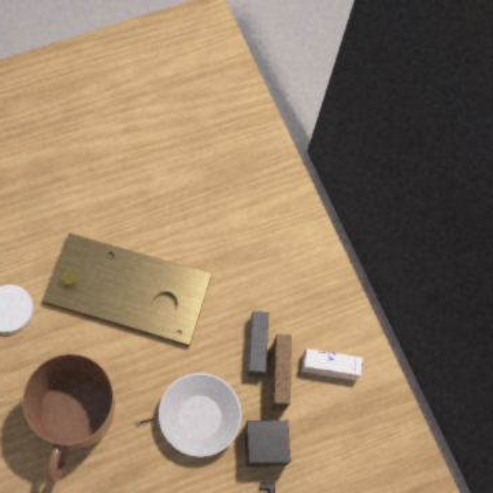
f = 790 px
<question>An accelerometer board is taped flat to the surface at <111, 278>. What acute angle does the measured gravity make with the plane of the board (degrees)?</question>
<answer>approx. 90 degrees</answer>
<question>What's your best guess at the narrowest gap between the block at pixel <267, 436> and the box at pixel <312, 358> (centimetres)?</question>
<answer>approx. 7 cm</answer>
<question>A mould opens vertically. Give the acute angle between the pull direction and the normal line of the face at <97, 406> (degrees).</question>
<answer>approx. 0 degrees</answer>
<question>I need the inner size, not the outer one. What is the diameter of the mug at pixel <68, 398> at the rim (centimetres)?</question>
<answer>approx. 9 cm</answer>
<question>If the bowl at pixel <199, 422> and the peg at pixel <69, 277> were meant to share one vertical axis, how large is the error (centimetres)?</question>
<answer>approx. 22 cm</answer>
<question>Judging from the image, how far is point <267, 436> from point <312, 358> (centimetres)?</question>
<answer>approx. 11 cm</answer>
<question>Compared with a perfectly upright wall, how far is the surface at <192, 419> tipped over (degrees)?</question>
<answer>approx. 90 degrees</answer>
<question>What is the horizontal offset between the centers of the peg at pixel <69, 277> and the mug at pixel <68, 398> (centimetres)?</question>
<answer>approx. 15 cm</answer>
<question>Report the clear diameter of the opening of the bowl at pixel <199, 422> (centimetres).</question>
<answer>approx. 9 cm</answer>
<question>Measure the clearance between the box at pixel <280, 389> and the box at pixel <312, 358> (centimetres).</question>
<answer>approx. 2 cm</answer>
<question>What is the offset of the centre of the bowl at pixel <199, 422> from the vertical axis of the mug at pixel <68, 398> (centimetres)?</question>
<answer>approx. 14 cm</answer>
